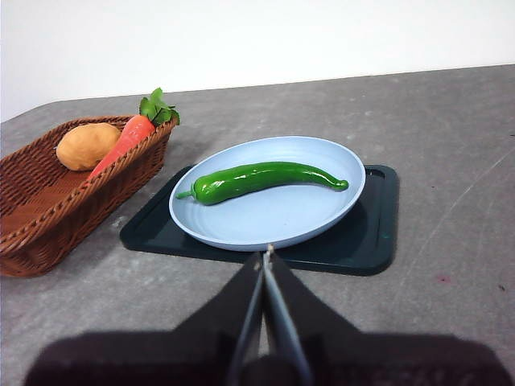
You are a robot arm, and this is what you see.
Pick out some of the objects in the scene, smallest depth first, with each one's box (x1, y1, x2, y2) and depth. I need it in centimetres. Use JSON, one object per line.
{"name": "black tray", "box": [120, 165, 398, 276], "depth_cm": 30.3}
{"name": "light blue plate", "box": [169, 136, 365, 251], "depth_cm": 35.0}
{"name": "green chili pepper", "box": [176, 162, 348, 205], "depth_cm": 37.4}
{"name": "brown wicker basket", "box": [0, 116, 176, 277], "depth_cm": 43.6}
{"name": "orange carrot", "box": [88, 115, 155, 179], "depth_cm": 45.5}
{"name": "brown potato", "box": [56, 123, 121, 171], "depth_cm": 47.1}

